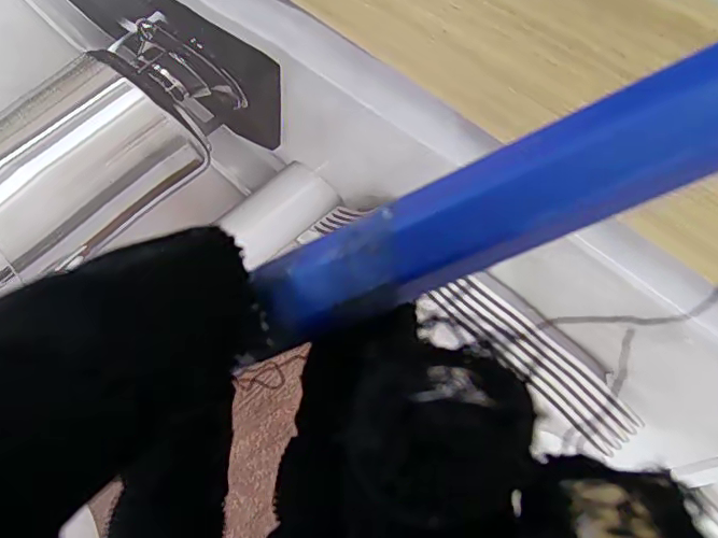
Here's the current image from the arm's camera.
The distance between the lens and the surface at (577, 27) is 29.4 cm.
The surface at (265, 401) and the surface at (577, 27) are 29.3 cm apart.
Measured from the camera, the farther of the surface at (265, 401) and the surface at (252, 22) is the surface at (252, 22).
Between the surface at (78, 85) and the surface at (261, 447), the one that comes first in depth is the surface at (261, 447).
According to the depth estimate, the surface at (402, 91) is 47.2 cm from the camera.
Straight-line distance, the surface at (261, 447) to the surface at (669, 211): 28.9 cm.
